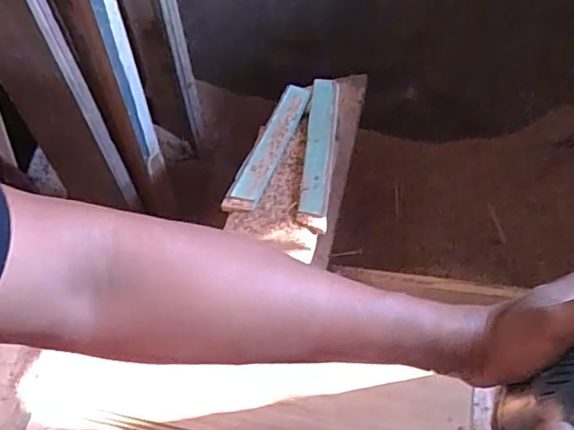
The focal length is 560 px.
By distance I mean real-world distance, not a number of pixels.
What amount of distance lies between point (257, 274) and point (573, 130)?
1580 mm

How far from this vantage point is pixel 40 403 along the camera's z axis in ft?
1.780

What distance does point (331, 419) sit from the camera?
0.520 m

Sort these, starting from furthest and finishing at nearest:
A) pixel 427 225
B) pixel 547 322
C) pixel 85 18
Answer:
pixel 427 225, pixel 85 18, pixel 547 322

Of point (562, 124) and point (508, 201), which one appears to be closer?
point (562, 124)

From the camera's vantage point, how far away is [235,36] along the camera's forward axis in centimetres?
137.7

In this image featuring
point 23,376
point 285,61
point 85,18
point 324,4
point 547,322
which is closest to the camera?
point 547,322

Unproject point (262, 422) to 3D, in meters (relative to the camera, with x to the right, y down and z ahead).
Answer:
(-0.023, 0.196, 0.523)

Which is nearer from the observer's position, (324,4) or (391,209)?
(324,4)

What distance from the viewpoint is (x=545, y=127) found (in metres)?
1.648

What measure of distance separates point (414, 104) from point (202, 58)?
2.172 ft

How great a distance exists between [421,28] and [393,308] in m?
1.311

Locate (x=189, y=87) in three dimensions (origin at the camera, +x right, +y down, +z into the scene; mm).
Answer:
(-225, -295, 1281)

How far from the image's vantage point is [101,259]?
0.276m

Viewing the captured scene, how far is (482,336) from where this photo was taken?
336 mm

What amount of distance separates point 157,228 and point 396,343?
0.155 metres

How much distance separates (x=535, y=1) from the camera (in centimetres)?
139.6

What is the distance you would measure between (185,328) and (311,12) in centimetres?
121.2

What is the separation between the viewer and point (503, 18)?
1.459 meters

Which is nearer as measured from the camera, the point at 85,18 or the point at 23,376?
the point at 23,376

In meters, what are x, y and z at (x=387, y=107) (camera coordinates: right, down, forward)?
(0.308, -0.331, 1.701)

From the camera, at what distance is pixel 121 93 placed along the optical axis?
37.33 inches

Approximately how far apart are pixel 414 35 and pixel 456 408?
1.200m
